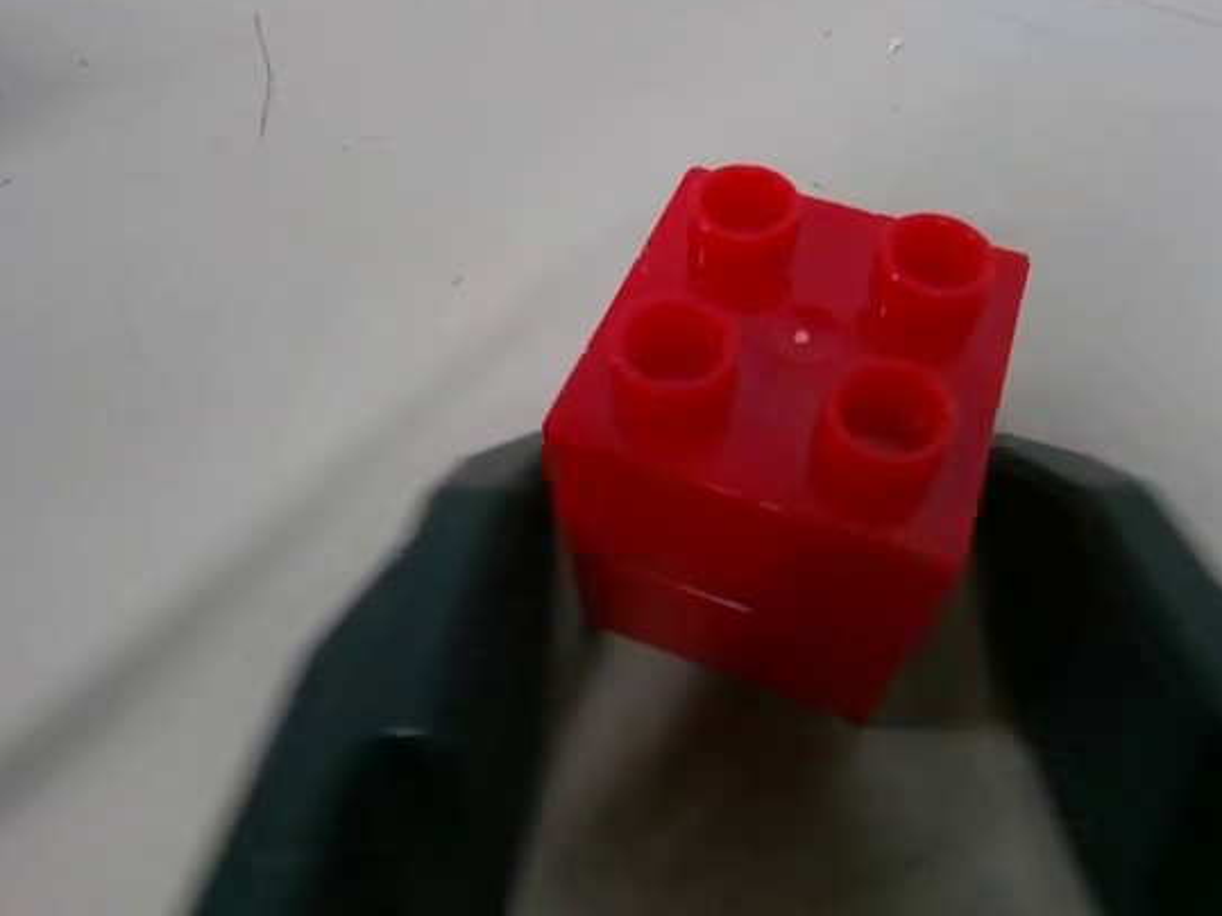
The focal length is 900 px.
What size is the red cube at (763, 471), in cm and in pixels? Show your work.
True span: about 4.7 cm
Edges: (694, 659), (859, 212)
Span in the image = sqrt((859 - 694)^2 + (659 - 212)^2) = 476 px
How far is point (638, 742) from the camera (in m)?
0.086
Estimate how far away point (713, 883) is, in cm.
7.8
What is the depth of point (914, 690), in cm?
8.8
